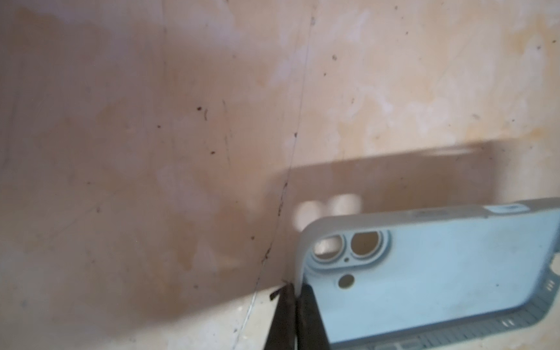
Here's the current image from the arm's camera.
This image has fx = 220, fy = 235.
The spot at pixel x=244, y=325 lies at roughly 10.6 cm from the camera.
From where the picture was taken, the spot at pixel x=412, y=102 is about 10.4 cm away.
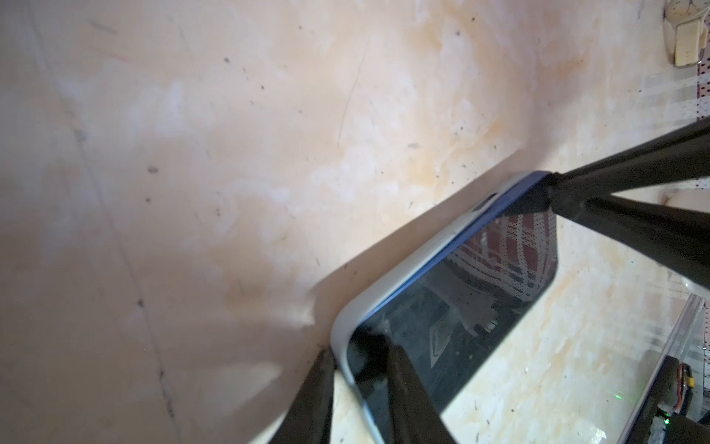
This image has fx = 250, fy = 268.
The spot at pixel x=507, y=182 lies at roughly 13.9 cm from the camera.
From where the picture was taken, the spot at pixel x=432, y=368 is about 10.6 cm away.
